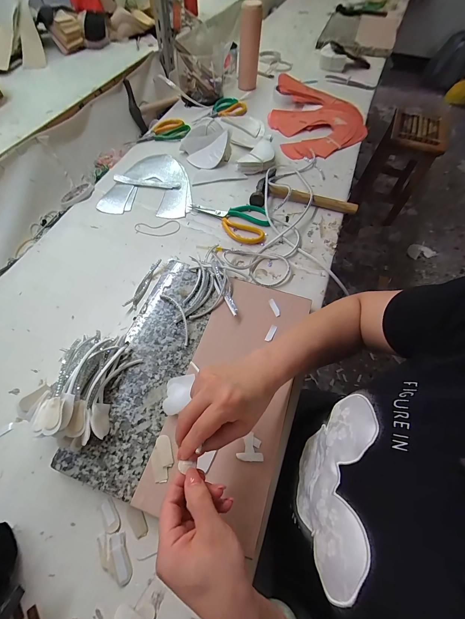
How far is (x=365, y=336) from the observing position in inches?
14.35

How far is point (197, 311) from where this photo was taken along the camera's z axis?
17.85 inches

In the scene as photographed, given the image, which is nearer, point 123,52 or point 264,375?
point 264,375

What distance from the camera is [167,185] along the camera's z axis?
67.0 centimetres

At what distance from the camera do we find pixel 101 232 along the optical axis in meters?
0.577

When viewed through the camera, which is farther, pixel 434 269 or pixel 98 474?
pixel 434 269

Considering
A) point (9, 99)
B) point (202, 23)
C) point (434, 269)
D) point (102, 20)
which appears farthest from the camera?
point (434, 269)

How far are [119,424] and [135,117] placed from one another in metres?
0.882

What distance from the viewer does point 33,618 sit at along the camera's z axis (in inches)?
10.39

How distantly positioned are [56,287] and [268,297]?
0.405 metres

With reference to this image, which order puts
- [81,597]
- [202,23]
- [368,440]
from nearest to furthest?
1. [368,440]
2. [81,597]
3. [202,23]

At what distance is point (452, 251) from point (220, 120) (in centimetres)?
162.5

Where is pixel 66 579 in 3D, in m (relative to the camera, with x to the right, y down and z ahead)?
(-0.196, 0.320, 0.283)

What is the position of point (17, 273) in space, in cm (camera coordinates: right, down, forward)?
(-43.6, -7.2, 51.2)

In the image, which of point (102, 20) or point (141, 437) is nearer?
point (141, 437)

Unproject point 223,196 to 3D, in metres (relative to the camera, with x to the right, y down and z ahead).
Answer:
(-0.025, -0.275, 0.659)

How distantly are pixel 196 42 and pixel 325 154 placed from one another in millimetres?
726

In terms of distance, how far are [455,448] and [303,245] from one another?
18.15 inches

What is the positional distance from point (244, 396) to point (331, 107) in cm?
102.7

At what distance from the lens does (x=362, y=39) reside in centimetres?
125.7

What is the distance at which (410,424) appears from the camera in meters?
0.212

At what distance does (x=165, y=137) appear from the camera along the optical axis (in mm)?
763

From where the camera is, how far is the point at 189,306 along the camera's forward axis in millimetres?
457
